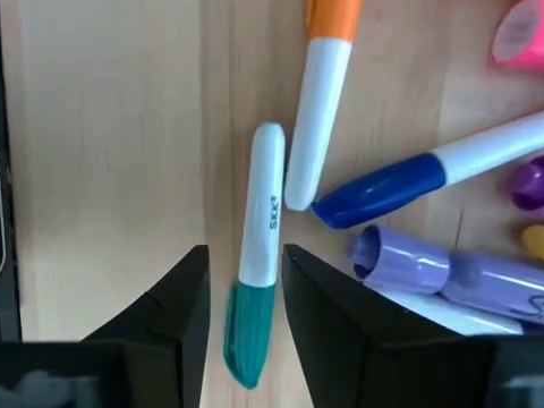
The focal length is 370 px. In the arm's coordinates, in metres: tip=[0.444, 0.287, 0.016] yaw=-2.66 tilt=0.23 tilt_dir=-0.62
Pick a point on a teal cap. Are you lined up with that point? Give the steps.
Teal cap: pixel (251, 329)
Spot straight below the gripper: (254, 260)
Gap right in the picture ≈ -0.001 m
Gap up in the picture ≈ -0.023 m
Picture right, in the arm's axes = (cos(yaw), sin(yaw)) = (cos(-2.66), sin(-2.66)) = (-0.886, -0.463)
Picture up, in the arm's axes = (-sin(yaw), cos(yaw)) = (0.463, -0.886)
Move = gap right * picture right + gap up * picture up = -0.001 * (-0.886, -0.463) + (-0.023) * (0.463, -0.886) = (-0.010, 0.021) m
Goal = tip + move = (0.444, 0.287) + (-0.010, 0.021) = (0.434, 0.308) m
Distance to move = sqrt((-0.010)^2 + 0.021^2) = 0.023 m
Lined up (within 0.02 m)? 0.023 >= 0.02, so no
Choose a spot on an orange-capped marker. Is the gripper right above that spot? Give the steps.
Orange-capped marker: pixel (316, 103)
Spot straight below the gripper: (254, 260)
Gap right in the picture ≈ 0.017 m
Gap up in the picture ≈ 0.048 m
Picture right, in the arm's axes = (cos(yaw), sin(yaw)) = (cos(-2.66), sin(-2.66)) = (-0.886, -0.463)
Picture up, in the arm's axes = (-sin(yaw), cos(yaw)) = (0.463, -0.886)
Move = gap right * picture right + gap up * picture up = 0.017 * (-0.886, -0.463) + 0.048 * (0.463, -0.886) = (0.007, -0.050) m
Goal = tip + move = (0.444, 0.287) + (0.007, -0.050) = (0.451, 0.237) m
Distance to move = sqrt(0.007^2 + (-0.050)^2) = 0.050 m
Lined up (within 0.02 m)? 0.050 >= 0.02, so no
